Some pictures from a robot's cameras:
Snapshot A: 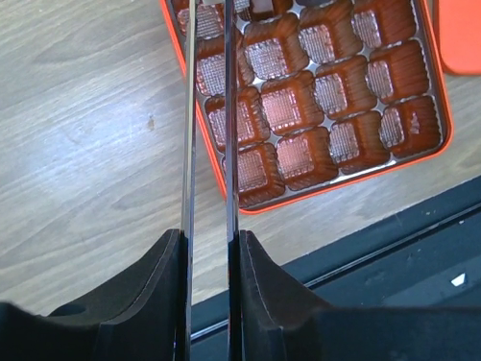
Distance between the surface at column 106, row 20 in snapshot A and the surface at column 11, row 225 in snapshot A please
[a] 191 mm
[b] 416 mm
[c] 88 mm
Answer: a
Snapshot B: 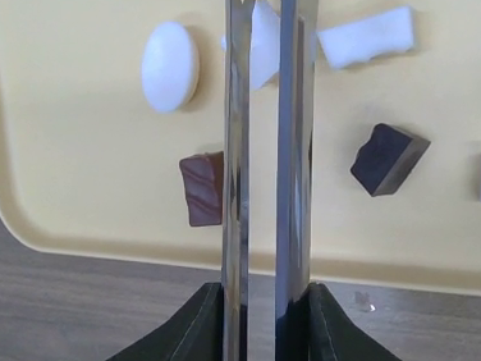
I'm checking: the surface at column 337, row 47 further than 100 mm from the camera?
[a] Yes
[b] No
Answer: a
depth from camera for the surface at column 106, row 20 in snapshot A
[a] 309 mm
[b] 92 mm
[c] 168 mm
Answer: a
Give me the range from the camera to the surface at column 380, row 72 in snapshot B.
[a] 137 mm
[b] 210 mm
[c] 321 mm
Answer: b
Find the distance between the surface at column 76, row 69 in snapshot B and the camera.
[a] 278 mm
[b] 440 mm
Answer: a
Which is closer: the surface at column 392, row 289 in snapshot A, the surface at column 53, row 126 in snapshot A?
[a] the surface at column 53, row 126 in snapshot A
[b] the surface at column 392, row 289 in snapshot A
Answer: a
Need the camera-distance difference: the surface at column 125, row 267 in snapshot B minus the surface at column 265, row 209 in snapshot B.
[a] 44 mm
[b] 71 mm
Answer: a
